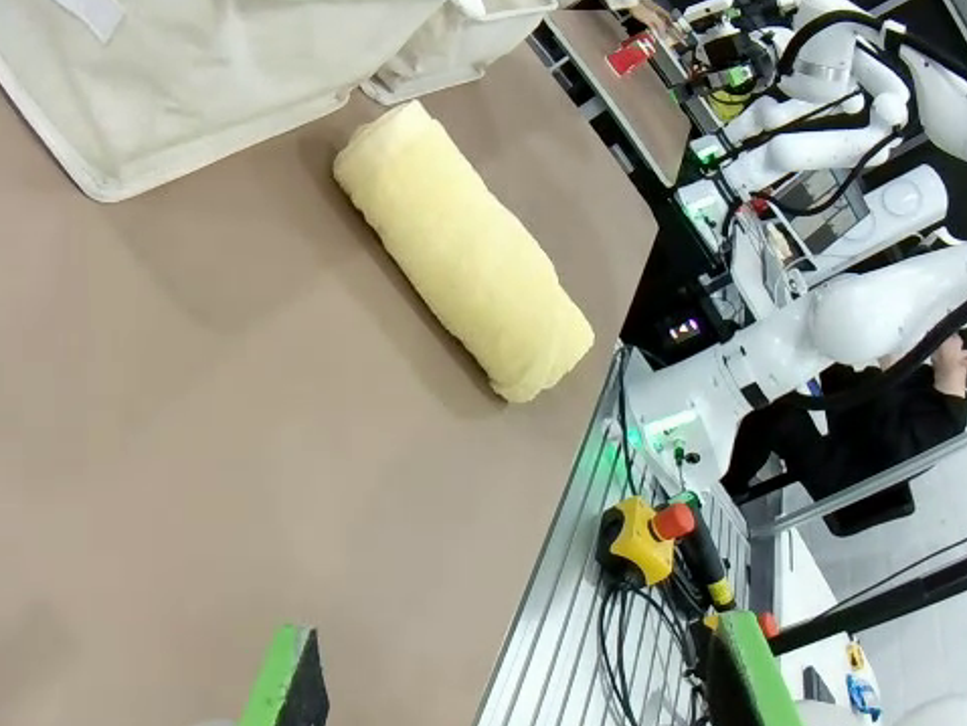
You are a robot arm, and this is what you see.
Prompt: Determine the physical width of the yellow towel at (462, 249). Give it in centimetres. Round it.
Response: 8

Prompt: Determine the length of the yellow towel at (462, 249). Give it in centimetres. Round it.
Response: 21

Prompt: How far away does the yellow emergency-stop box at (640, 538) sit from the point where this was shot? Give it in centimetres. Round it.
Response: 80

